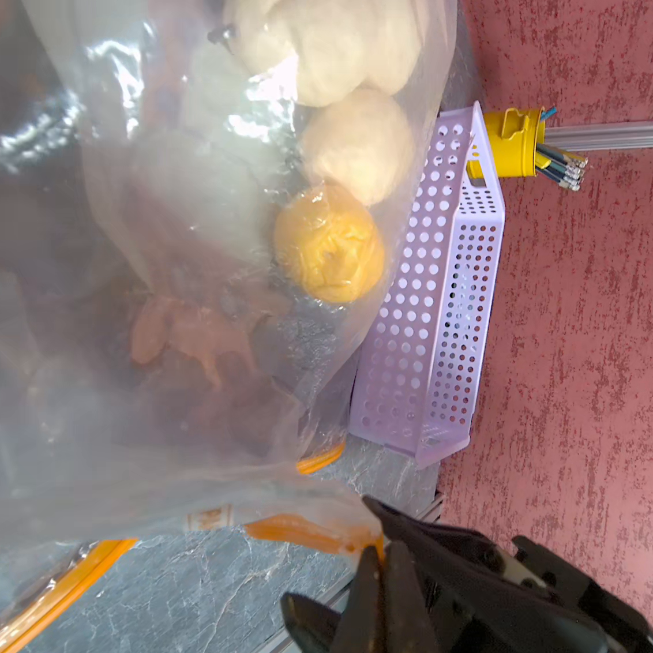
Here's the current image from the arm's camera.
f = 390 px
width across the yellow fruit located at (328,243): 0.074 m
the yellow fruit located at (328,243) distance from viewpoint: 0.240 m
